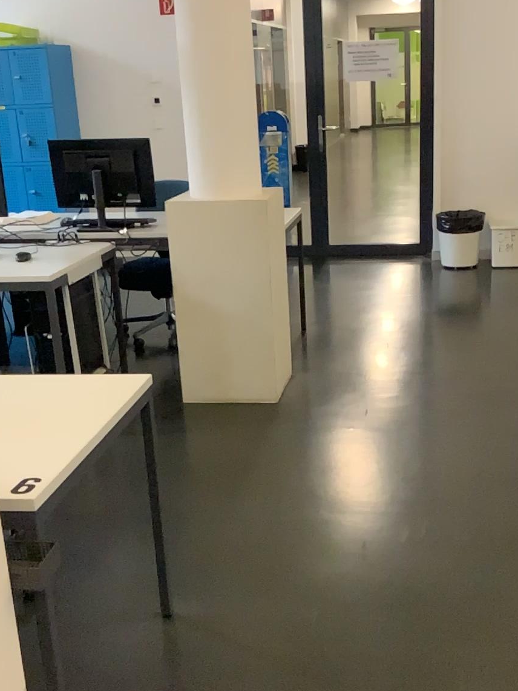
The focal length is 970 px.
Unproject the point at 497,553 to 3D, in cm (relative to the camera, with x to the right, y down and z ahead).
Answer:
(75, 66, 300)

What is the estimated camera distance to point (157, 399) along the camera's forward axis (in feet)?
14.9

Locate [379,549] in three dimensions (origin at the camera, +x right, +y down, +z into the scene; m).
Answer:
(0.39, 0.66, 3.09)

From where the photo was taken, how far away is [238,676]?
2.46 metres

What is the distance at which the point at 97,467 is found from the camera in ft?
12.8

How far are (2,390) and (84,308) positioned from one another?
84.2 inches

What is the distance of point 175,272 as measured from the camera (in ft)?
14.9

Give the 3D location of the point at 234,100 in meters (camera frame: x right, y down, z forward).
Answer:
(-0.11, -1.10, 4.38)

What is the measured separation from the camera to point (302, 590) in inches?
113

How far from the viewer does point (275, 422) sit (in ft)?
14.1

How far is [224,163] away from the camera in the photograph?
442cm

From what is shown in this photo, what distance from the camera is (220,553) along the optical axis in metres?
3.13

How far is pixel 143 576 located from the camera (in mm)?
3017
